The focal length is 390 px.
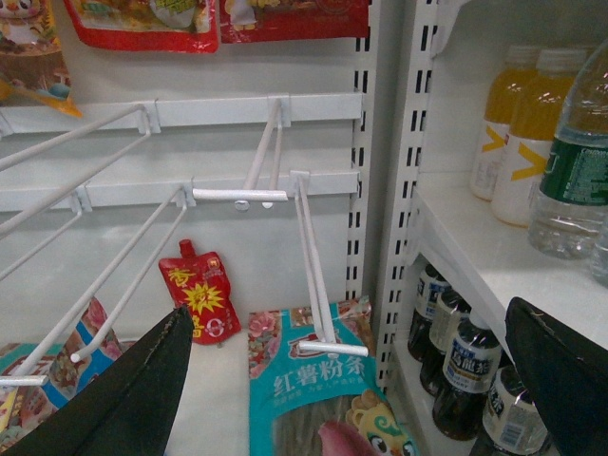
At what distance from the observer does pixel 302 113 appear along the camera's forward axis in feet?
1.484

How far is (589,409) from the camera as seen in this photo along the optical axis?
0.247 feet

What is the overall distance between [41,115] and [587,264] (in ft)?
1.972

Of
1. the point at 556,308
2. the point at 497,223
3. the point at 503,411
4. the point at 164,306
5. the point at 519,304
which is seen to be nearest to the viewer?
the point at 519,304

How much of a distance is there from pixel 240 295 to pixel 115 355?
0.809 ft

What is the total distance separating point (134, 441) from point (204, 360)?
1.811 ft

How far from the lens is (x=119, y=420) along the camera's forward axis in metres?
0.067

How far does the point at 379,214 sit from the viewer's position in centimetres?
61.3

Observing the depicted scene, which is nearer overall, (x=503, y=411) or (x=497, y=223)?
(x=503, y=411)

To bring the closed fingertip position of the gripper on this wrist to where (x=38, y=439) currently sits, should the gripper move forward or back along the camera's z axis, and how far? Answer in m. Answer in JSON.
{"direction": "back", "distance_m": 0.040}

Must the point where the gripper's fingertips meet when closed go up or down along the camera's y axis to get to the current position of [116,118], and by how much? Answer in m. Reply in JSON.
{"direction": "up", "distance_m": 0.148}

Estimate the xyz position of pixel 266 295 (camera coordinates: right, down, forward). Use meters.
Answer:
(-0.076, 0.092, 0.621)

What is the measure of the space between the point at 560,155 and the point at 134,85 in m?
0.453

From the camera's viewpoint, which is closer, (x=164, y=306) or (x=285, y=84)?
(x=285, y=84)

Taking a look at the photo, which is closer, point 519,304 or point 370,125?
point 519,304

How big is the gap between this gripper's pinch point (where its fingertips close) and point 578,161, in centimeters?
33.8

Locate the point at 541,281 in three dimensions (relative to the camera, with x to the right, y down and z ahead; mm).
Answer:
(214, 40, 354)

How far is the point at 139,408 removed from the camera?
73mm

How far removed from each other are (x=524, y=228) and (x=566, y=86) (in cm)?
15.4

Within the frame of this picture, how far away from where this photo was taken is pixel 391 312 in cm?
67.2

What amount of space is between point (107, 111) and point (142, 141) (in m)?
0.054

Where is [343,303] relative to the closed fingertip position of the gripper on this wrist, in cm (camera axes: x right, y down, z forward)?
(4.1, 8.4, 53.0)

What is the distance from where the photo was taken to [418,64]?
46.8 centimetres

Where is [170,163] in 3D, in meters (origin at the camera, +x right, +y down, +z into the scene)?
(-0.180, -0.096, 0.482)

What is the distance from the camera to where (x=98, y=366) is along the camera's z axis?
0.358 m

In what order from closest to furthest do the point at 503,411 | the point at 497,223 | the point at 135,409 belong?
the point at 135,409
the point at 503,411
the point at 497,223

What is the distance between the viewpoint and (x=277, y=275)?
60.5cm
